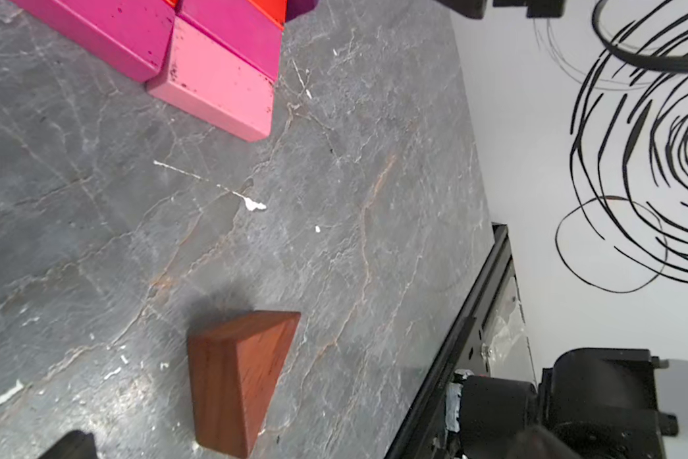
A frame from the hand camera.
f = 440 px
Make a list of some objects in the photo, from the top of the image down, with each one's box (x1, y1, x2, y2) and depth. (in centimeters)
pink block: [146, 18, 274, 142], 18.4 cm
brown wooden triangular block: [188, 311, 301, 459], 16.6 cm

